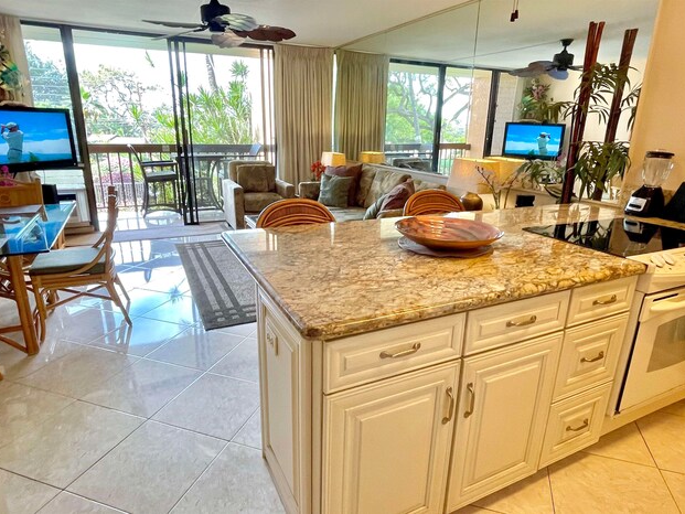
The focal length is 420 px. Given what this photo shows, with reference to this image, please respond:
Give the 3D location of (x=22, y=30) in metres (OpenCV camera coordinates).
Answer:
(-3.70, -2.62, 4.86)

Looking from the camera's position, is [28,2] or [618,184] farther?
[28,2]

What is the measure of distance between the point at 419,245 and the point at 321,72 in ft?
17.6

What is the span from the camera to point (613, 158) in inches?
99.5

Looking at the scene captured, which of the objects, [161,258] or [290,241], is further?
[161,258]

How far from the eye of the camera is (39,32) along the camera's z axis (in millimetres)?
5095

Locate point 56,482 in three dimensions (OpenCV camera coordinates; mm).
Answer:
(-1134, 895, 1666)

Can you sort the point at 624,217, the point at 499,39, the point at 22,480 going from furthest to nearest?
the point at 499,39, the point at 624,217, the point at 22,480

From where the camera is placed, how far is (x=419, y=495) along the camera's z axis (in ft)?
4.43

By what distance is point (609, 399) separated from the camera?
175cm

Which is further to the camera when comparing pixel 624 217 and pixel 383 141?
pixel 383 141

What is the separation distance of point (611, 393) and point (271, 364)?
4.64ft

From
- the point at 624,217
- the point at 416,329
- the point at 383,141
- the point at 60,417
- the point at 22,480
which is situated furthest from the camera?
the point at 383,141

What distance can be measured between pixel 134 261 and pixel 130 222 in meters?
2.01

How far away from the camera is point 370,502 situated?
126 centimetres

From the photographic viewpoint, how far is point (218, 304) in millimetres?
3296

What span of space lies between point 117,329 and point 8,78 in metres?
3.46

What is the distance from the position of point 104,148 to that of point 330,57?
351 centimetres

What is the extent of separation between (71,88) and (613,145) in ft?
18.8

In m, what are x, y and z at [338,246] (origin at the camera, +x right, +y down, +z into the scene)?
(-0.02, -0.04, 1.67)

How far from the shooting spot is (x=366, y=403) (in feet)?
3.72

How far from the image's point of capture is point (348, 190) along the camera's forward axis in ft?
17.1

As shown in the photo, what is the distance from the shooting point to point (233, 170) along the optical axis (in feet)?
19.0
